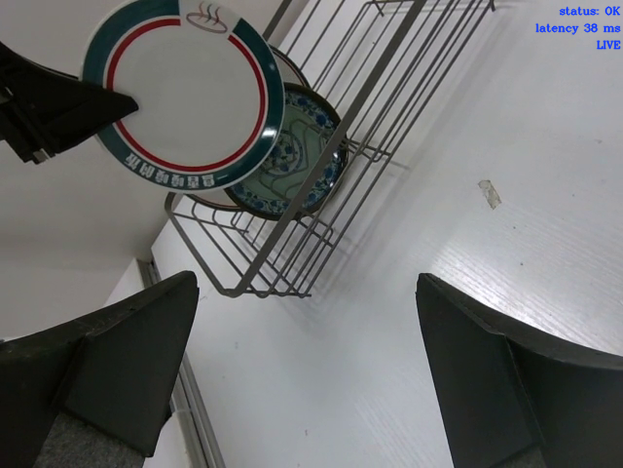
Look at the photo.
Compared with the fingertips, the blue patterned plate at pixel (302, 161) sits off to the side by 16 mm to the left.
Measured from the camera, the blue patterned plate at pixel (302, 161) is 438 mm away.
